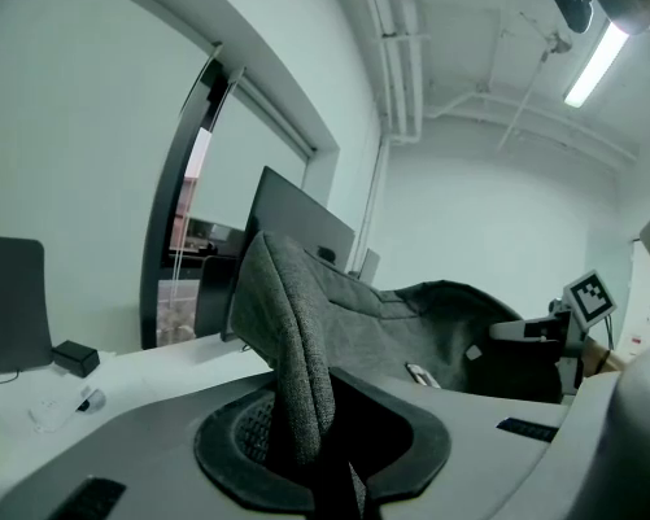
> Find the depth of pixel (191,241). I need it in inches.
about 27.0 inches
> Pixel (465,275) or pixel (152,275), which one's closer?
pixel (152,275)
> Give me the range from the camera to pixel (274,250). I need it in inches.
about 4.7 inches
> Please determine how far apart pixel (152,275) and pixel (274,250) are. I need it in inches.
about 28.8 inches
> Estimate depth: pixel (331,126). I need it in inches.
about 40.3 inches
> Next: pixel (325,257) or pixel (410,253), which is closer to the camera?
pixel (325,257)
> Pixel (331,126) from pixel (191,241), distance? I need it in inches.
about 38.0 inches
